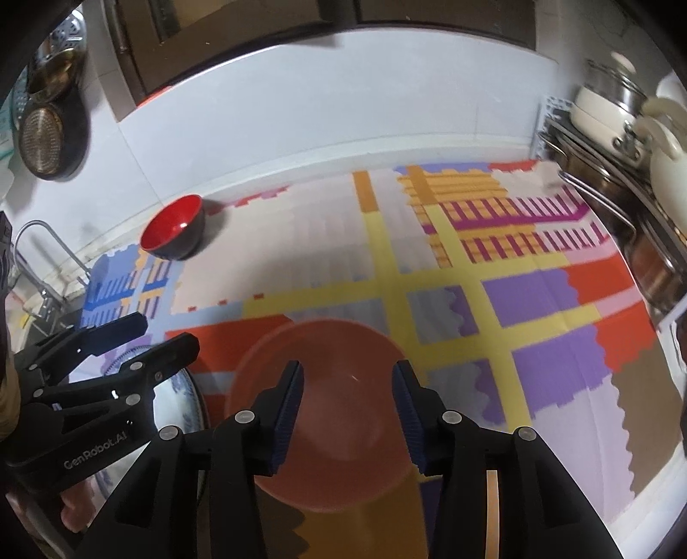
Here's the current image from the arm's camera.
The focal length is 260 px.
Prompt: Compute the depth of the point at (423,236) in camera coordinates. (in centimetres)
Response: I'd say 31.1 cm.

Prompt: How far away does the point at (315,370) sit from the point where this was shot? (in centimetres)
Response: It's about 19.7 cm away.

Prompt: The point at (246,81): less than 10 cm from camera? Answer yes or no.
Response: No.

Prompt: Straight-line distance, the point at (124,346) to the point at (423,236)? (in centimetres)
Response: My estimate is 44.8 cm.

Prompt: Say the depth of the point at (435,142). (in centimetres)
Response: Estimated at 36.9 cm.

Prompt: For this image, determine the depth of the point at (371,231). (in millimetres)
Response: Estimated at 327 mm.

